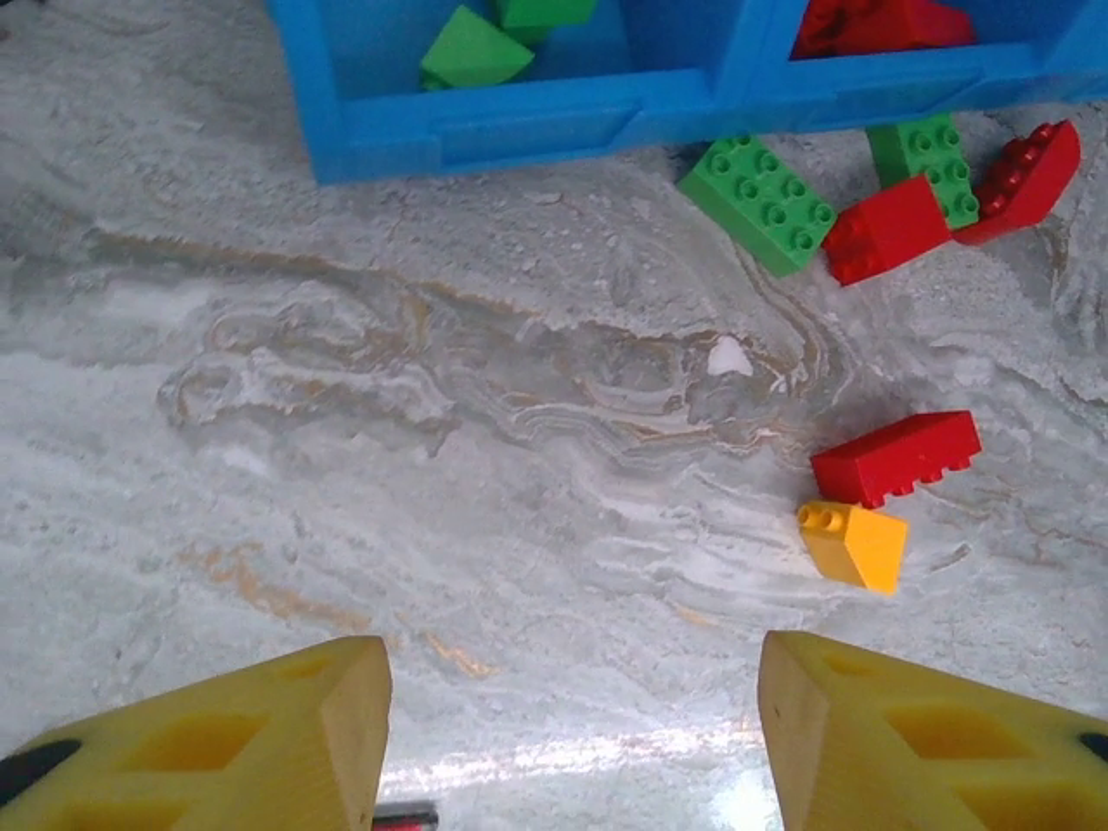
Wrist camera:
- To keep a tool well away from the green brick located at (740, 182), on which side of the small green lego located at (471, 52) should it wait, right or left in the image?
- left
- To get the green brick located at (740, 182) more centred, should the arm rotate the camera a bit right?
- yes
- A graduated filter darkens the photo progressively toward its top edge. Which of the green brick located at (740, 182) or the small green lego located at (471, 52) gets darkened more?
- the small green lego
